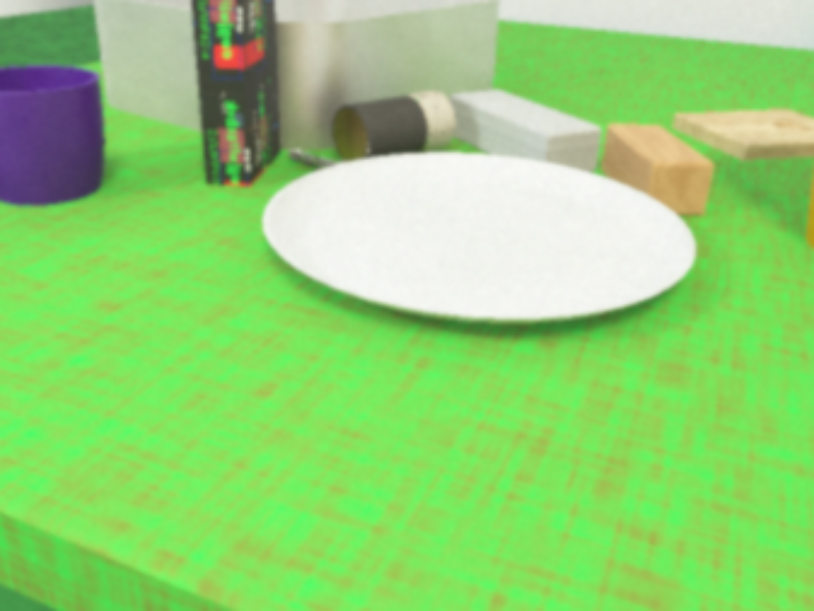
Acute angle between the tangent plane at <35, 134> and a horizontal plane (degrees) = 88
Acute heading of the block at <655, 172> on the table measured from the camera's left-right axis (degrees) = 85
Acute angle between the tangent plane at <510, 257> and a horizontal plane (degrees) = 0
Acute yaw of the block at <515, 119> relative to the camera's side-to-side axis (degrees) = 61
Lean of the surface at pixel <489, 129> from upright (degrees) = 0
